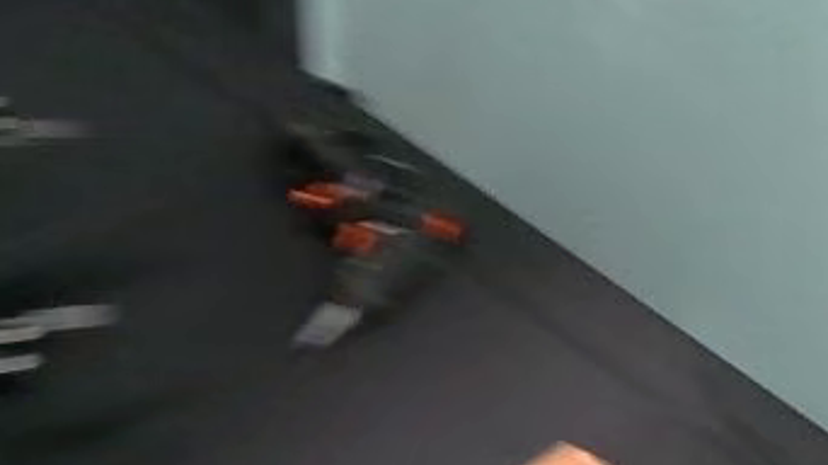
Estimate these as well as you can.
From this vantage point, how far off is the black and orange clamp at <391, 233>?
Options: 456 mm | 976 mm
456 mm
